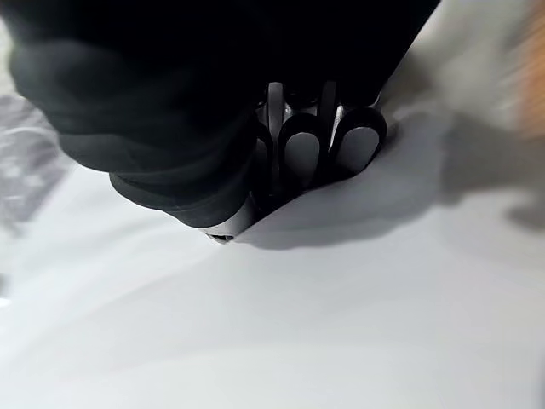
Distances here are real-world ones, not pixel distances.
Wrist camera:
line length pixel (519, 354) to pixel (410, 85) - 12.1 centimetres
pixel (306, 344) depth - 9.6 centimetres
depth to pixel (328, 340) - 9.5 centimetres
